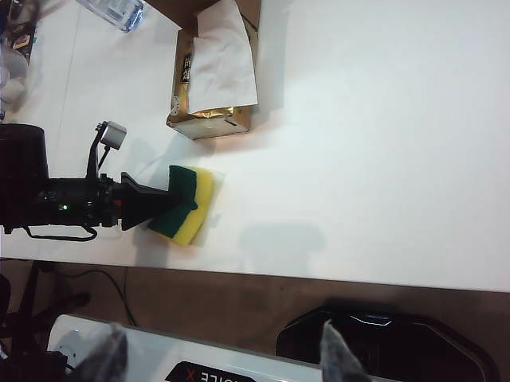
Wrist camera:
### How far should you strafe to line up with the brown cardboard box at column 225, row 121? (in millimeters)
Estimate: 39 millimeters left.

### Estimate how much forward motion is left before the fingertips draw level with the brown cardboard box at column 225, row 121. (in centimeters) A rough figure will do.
35 centimeters from the fingertips.

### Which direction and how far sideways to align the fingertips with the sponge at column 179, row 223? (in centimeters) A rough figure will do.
10 centimeters left or so.

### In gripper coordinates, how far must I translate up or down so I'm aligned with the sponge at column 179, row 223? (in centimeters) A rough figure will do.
Shift 20 centimeters down.

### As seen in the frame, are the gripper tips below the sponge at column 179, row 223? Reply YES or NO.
YES.

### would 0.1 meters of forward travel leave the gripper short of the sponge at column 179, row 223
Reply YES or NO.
YES

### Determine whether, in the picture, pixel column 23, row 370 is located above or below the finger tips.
In the picture, pixel column 23, row 370 is below the finger tips.

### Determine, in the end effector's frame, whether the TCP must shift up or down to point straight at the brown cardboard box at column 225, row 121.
Move down.

